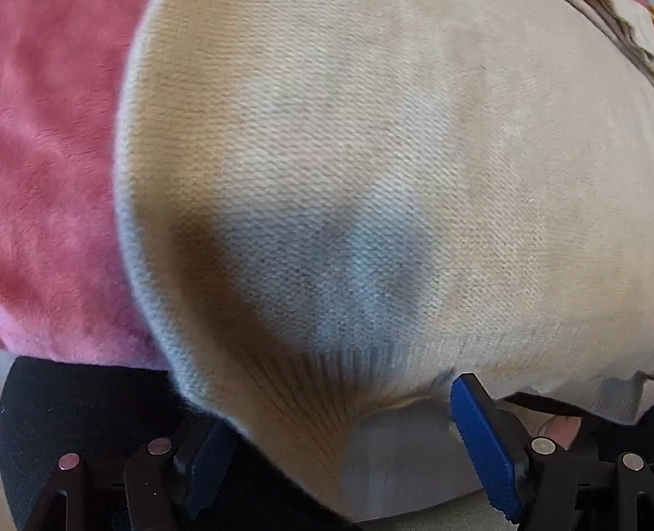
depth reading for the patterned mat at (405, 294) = no patterned mat visible
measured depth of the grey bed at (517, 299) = no grey bed in this image
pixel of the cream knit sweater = (406, 145)
